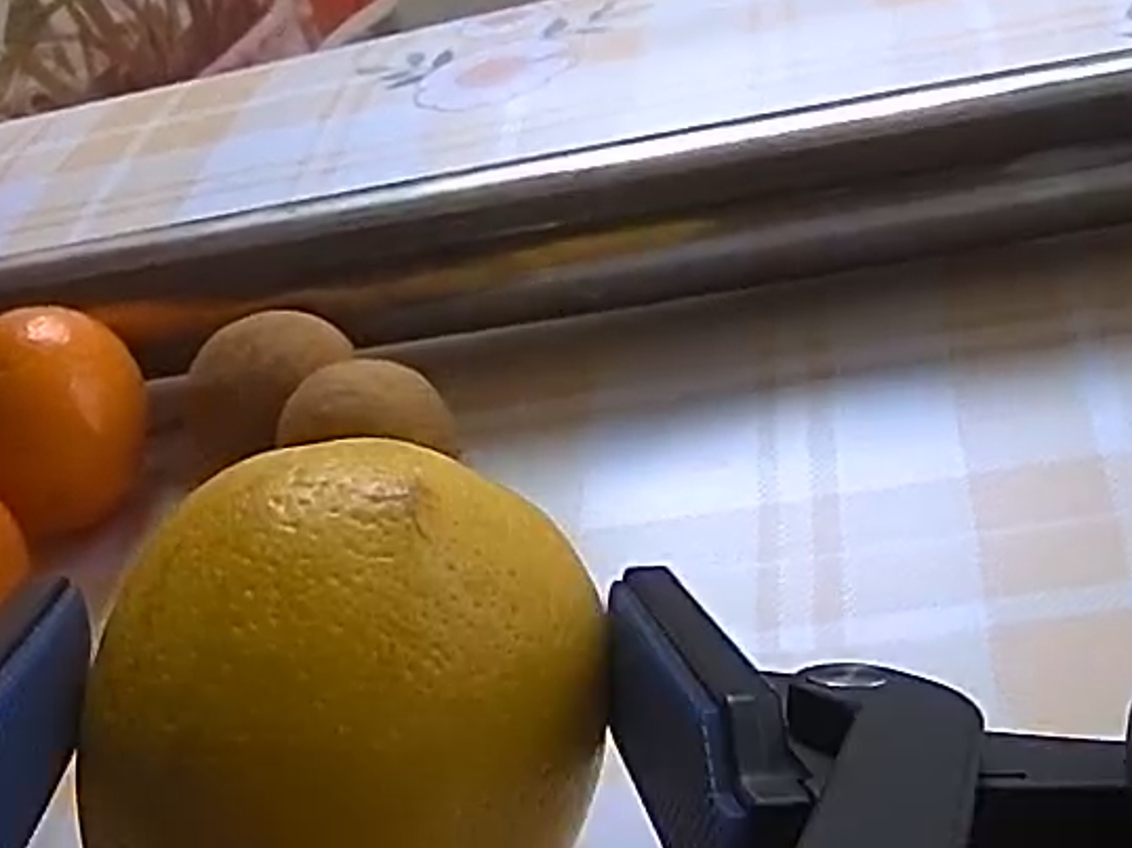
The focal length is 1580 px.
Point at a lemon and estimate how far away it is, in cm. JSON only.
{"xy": [341, 716], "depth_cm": 12.2}
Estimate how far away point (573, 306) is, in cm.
25.9
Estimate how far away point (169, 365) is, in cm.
27.8
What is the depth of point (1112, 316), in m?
0.219
